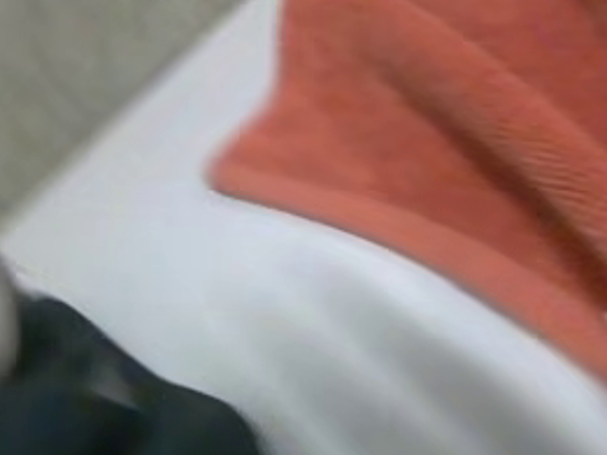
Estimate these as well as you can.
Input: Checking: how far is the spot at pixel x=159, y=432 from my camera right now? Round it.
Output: 0.30 metres
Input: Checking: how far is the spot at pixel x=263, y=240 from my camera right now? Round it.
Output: 0.41 metres
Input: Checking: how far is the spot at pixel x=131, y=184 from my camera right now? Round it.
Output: 0.56 metres
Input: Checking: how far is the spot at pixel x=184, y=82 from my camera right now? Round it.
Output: 0.64 metres
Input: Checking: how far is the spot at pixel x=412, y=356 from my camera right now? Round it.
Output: 0.30 metres
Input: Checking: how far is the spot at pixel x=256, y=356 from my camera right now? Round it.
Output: 0.35 metres
